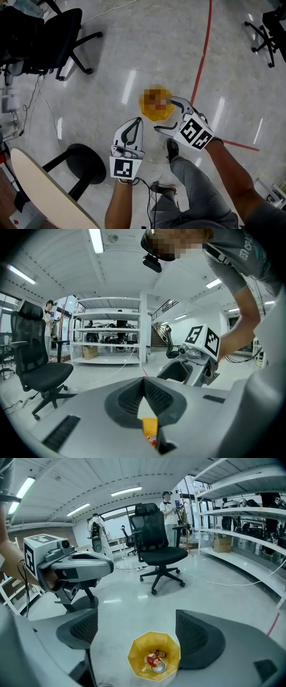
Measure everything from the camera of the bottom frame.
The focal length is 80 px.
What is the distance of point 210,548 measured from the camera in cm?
174.5

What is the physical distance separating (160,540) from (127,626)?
4.199 ft

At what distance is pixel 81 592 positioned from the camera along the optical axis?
1.41 m

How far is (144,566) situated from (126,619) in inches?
55.89

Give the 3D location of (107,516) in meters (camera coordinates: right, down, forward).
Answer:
(-2.218, -3.552, 4.178)

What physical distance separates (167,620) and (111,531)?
552.6 cm

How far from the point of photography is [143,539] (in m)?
1.19

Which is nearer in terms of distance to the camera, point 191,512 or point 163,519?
point 163,519

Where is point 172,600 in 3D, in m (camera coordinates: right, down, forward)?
(0.367, 0.352, 0.962)

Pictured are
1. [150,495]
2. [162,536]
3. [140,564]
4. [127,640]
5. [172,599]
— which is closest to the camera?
[127,640]

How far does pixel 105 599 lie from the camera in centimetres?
118.6

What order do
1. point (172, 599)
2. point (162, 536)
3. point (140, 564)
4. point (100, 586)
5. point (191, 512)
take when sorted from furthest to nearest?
point (191, 512)
point (140, 564)
point (100, 586)
point (162, 536)
point (172, 599)

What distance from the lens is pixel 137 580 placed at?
1.51 m

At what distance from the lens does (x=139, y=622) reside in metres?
0.79

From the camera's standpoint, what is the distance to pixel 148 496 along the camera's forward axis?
373.4cm

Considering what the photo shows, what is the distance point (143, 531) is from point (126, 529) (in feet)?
14.20

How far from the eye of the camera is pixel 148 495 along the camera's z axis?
3.71 m

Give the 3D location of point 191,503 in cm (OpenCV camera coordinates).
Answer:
(351.5, -478.7, 409.3)

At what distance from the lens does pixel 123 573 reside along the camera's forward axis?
187.3 centimetres

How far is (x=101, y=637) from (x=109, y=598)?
0.62 meters

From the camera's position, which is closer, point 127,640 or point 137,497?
point 127,640

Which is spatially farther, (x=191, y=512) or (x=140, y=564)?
(x=191, y=512)

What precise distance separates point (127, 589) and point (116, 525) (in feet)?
15.82
